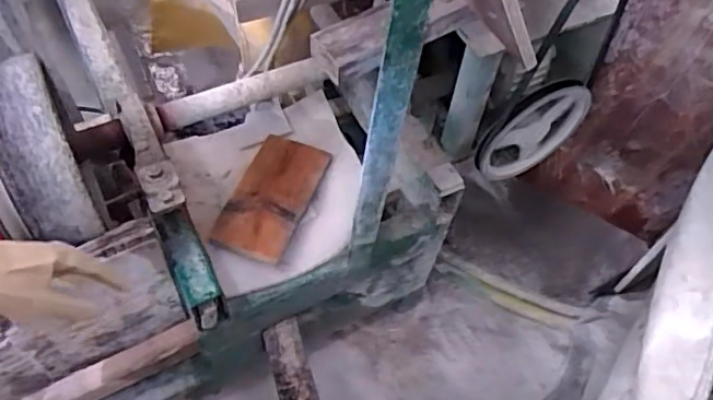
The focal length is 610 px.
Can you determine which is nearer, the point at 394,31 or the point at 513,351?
the point at 394,31

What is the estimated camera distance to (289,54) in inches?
40.16

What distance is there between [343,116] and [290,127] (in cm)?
13.3

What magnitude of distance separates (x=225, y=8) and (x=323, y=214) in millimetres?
442

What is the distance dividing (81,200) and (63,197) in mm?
21

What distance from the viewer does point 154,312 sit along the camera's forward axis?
95.5 centimetres

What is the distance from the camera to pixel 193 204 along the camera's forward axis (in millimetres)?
1037

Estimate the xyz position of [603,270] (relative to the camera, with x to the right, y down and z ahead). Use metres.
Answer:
(0.624, 0.178, 1.550)

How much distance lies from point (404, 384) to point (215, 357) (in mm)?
447

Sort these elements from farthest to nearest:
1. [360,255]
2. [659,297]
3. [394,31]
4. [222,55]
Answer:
[222,55] → [360,255] → [659,297] → [394,31]

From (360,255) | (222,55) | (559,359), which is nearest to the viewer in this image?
(360,255)

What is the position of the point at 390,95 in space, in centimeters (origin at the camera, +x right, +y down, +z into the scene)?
(4.0, -12.3, 72.0)

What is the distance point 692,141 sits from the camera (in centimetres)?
129.6

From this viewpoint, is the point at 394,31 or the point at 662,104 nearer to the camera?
the point at 394,31

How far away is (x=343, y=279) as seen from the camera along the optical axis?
1.069 metres

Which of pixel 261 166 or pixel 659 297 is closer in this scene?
pixel 659 297

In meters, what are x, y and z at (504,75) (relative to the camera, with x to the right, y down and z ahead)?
(0.233, -0.195, 0.965)

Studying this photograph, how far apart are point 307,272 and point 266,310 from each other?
0.092 meters

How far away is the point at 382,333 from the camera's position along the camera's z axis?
141.1 cm

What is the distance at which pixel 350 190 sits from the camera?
3.565ft

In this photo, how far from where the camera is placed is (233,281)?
991 mm

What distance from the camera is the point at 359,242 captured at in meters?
0.982

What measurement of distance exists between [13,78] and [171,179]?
233 millimetres
